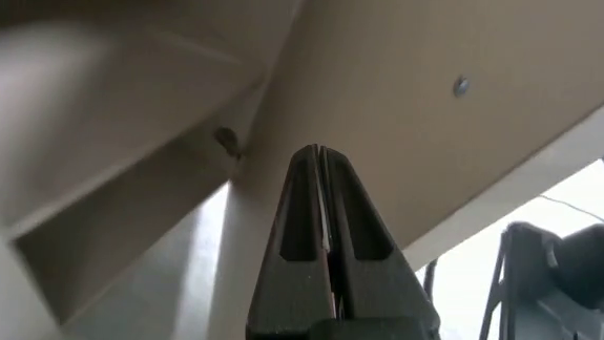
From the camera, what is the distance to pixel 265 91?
520 millimetres

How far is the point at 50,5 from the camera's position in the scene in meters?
0.43

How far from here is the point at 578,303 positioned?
347mm

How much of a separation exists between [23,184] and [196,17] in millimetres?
348

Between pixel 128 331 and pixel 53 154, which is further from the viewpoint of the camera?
pixel 128 331

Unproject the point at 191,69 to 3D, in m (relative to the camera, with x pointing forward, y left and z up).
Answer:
(0.453, 0.147, 0.134)

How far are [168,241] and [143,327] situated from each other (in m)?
0.17

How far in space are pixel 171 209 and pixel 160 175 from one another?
0.233 feet

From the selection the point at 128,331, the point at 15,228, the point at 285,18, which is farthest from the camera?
the point at 128,331

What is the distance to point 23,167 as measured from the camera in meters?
0.29

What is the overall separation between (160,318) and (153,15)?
1.699ft

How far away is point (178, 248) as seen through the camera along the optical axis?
0.69 m

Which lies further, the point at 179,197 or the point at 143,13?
the point at 179,197

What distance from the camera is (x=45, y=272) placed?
0.47m

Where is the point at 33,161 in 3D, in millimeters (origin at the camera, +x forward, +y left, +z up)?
(295, 239, 8)

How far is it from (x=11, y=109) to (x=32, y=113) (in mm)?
17

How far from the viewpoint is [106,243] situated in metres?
0.53

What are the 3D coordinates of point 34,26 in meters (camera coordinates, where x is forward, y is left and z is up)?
(0.394, 0.317, 0.170)

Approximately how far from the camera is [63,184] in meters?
0.29

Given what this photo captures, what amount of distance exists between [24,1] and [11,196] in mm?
294

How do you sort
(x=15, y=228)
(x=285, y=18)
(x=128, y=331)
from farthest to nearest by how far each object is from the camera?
(x=128, y=331)
(x=285, y=18)
(x=15, y=228)

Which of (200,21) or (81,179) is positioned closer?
(81,179)

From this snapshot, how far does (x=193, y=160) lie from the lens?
0.69 meters
